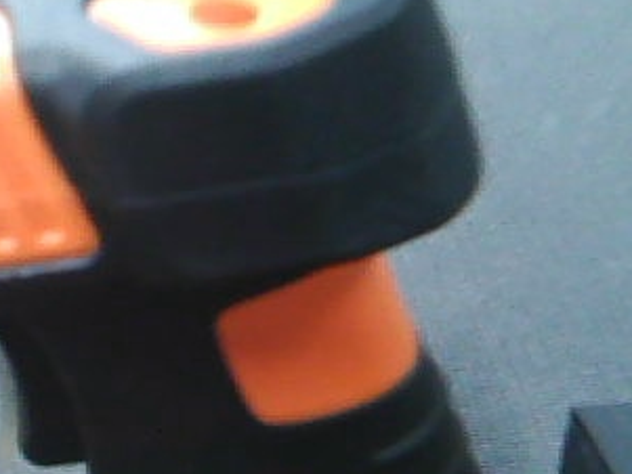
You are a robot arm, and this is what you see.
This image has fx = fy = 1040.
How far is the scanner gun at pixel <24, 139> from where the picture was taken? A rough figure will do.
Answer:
0.09 m
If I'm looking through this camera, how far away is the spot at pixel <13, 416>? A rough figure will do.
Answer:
0.13 m
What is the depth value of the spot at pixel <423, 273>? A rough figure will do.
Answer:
0.34 m
